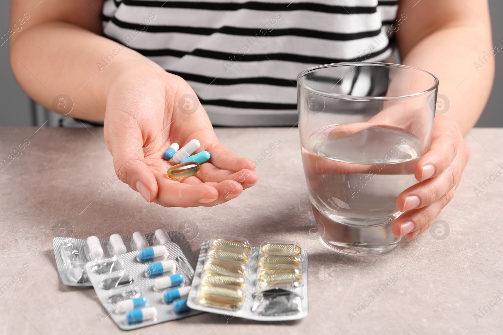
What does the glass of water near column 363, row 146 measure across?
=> Something like 71 millimeters.
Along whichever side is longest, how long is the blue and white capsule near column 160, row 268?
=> I'd say 18 millimeters.
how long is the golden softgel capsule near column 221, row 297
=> It's about 23 millimeters long.
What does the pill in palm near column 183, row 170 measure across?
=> Around 9 millimeters, I'd say.
